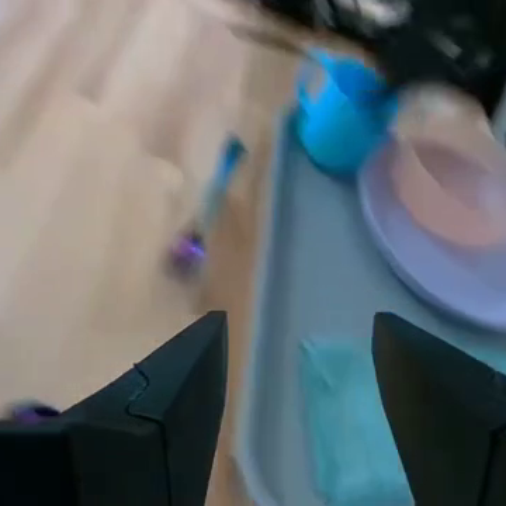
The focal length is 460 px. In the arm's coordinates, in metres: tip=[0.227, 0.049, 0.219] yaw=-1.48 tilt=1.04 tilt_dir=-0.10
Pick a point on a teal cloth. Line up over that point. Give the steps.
Teal cloth: pixel (357, 468)
Where the gripper would land: (169, 501)
Gap right in the picture ≈ 0.131 m
Gap up in the picture ≈ 0.028 m
Picture right, in the arm's axes = (cos(yaw), sin(yaw)) = (cos(-1.48), sin(-1.48)) = (0.091, -0.996)
Picture up, in the arm's axes = (-sin(yaw), cos(yaw)) = (0.996, 0.091)
Move = gap right · picture right + gap up · picture up = 0.131 · (0.091, -0.996) + 0.028 · (0.996, 0.091) = (0.040, -0.128) m
Target = tip + move = (0.227, 0.049) + (0.040, -0.128) = (0.267, -0.079) m
Distance to move = √(0.040² + (-0.128)²) = 0.134 m
Lined up before moving (within 0.02 m)? 0.134 ≥ 0.02, so no
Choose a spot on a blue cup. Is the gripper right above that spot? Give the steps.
Blue cup: pixel (345, 118)
Where the gripper would land: (169, 501)
Gap right in the picture ≈ 0.115 m
Gap up in the picture ≈ 0.329 m
Picture right, in the arm's axes = (cos(yaw), sin(yaw)) = (cos(-1.48), sin(-1.48)) = (0.091, -0.996)
Picture up, in the arm's axes = (-sin(yaw), cos(yaw)) = (0.996, 0.091)
Move = gap right · picture right + gap up · picture up = 0.115 · (0.091, -0.996) + 0.329 · (0.996, 0.091) = (0.338, -0.085) m
Target = tip + move = (0.227, 0.049) + (0.338, -0.085) = (0.565, -0.036) m
Distance to move = √(0.338² + (-0.085)²) = 0.349 m
Lined up (within 0.02 m)? 0.349 ≥ 0.02, so no
